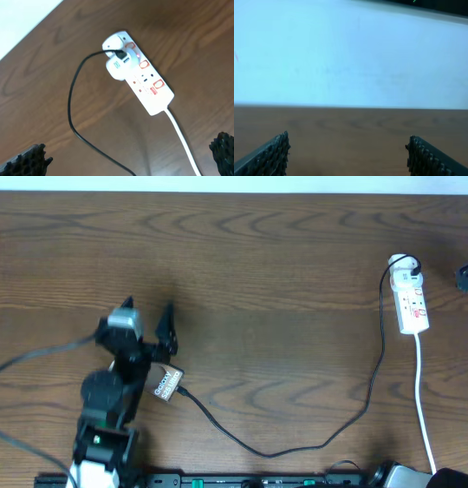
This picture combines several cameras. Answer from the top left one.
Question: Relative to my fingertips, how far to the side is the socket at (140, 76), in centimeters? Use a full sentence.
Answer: For the fingers to line up with the socket at (140, 76), the hand should shift 3.5cm right.

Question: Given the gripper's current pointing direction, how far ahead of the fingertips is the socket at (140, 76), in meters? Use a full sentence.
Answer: The socket at (140, 76) lies ahead of the gripper tips, along the gripper axis, by 0.276m.

